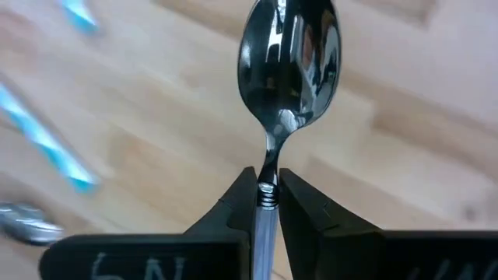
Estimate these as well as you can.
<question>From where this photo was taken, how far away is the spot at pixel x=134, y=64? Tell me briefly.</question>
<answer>Roughly 7.1 in.</answer>
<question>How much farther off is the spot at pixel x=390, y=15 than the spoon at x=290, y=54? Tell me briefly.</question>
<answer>by 1.5 in</answer>
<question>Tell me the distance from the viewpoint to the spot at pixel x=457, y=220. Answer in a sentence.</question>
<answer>I'd estimate 5.7 in.</answer>
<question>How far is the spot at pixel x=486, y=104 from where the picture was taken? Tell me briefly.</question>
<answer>5.1 in, roughly.</answer>
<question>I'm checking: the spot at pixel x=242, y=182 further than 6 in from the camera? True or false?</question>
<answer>False</answer>
